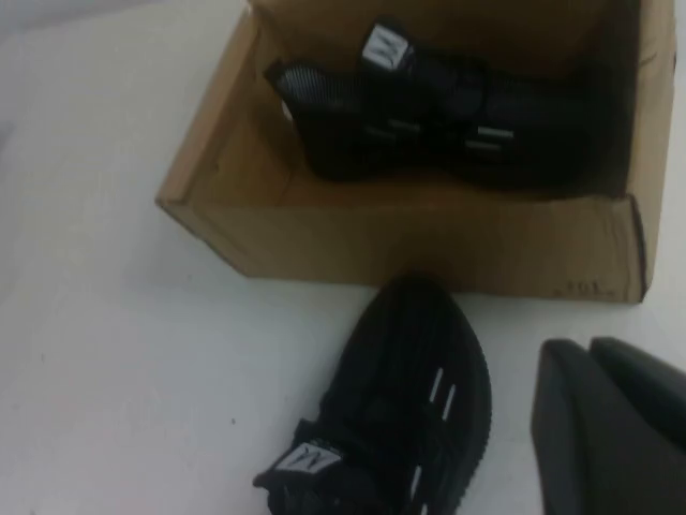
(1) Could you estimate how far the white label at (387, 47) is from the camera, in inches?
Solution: It's roughly 19 in from the lens.
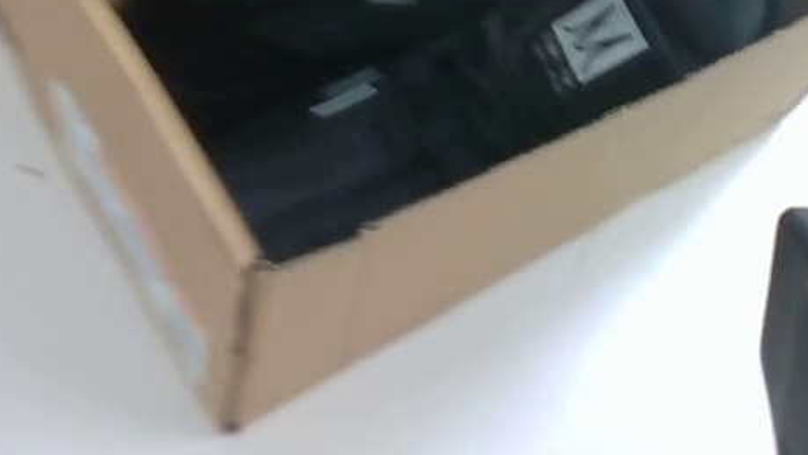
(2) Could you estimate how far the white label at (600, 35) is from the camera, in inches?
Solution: It's roughly 15 in from the lens.
